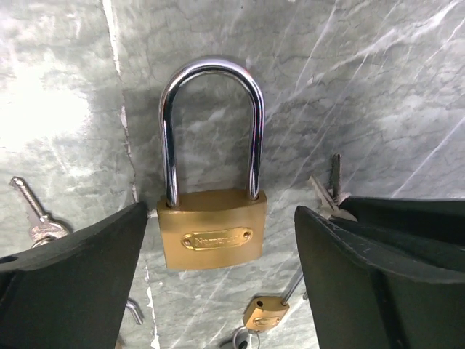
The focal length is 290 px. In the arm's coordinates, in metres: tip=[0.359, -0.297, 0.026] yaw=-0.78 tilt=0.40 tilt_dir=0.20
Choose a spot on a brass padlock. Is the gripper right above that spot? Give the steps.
Brass padlock: pixel (213, 228)
Spot straight below the gripper: (220, 210)
Gap right in the picture ≈ -0.004 m
Gap up in the picture ≈ -0.008 m
Picture right, in the arm's axes = (cos(yaw), sin(yaw)) = (cos(-0.78), sin(-0.78)) = (0.711, -0.703)
Picture up, in the arm's axes = (-sin(yaw), cos(yaw)) = (0.703, 0.711)
Move = gap right × picture right + gap up × picture up = -0.004 × (0.711, -0.703) + (-0.008) × (0.703, 0.711) = (-0.008, -0.003) m
Goal = tip + move = (0.359, -0.297) + (-0.008, -0.003) = (0.351, -0.300) m
Length of the move = √((-0.008)² + (-0.003)²) = 0.009 m
Lined up (within 0.02 m)? 0.009 < 0.02, so yes
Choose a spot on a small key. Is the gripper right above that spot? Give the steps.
Small key: pixel (44, 228)
Spot straight below the gripper: (220, 210)
Gap right in the picture ≈ -0.090 m
Gap up in the picture ≈ -0.007 m
Picture right, in the arm's axes = (cos(yaw), sin(yaw)) = (cos(-0.78), sin(-0.78)) = (0.711, -0.703)
Picture up, in the arm's axes = (-sin(yaw), cos(yaw)) = (0.703, 0.711)
Move = gap right × picture right + gap up × picture up = -0.090 × (0.711, -0.703) + (-0.007) × (0.703, 0.711) = (-0.069, 0.058) m
Goal = tip + move = (0.359, -0.297) + (-0.069, 0.058) = (0.290, -0.239) m
Length of the move = √((-0.069)² + 0.058²) = 0.090 m
Lined up (within 0.02 m)? 0.090 ≥ 0.02, so no
